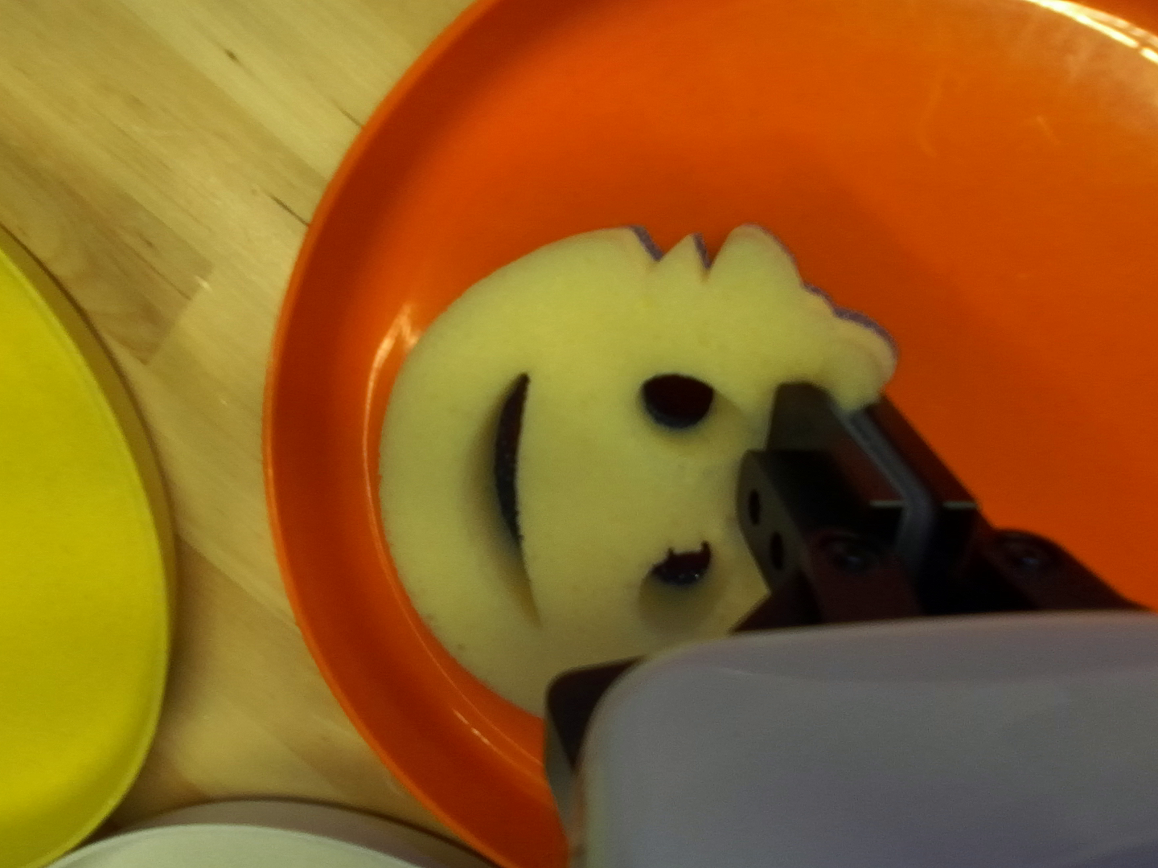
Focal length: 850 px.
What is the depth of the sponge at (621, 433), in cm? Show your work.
True span ≈ 10.5 cm
Opposite edges: (438, 639), (784, 250)
Apparent span = sqrt((784 - 438)^2 + (639 - 250)^2) = 521 px
Distance = focal length * true span / apparent span = 850 * 10.5 / 521 = 17.1 cm
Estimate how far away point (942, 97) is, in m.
0.169
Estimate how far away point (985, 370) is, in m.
0.184
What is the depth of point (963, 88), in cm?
16.8
